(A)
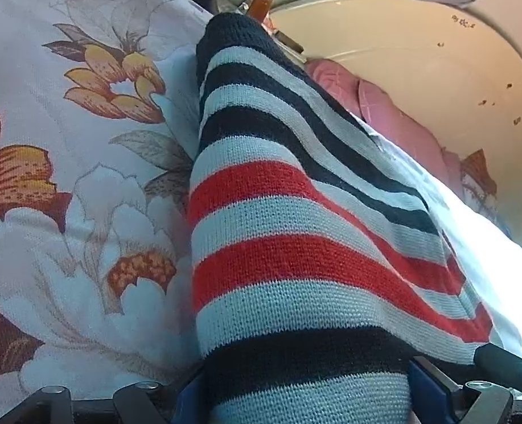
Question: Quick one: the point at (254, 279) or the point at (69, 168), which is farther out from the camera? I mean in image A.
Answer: the point at (69, 168)

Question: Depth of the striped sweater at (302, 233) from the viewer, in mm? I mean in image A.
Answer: 142 mm

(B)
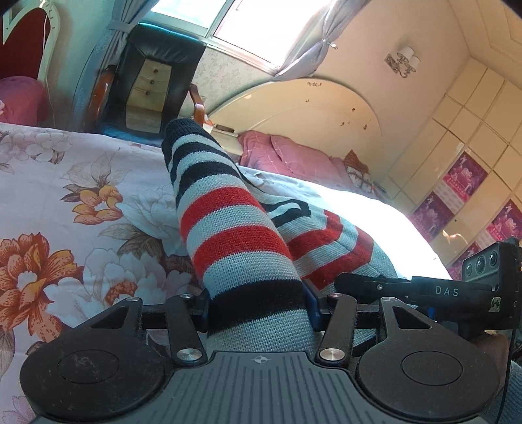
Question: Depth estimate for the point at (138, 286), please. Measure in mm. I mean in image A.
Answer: 162 mm

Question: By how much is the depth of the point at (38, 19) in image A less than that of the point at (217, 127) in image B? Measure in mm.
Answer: 1374 mm

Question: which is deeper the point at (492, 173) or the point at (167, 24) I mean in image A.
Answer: the point at (492, 173)

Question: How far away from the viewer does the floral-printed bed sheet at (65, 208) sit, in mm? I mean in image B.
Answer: 196 mm

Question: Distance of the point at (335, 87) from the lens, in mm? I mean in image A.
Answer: 1629 mm

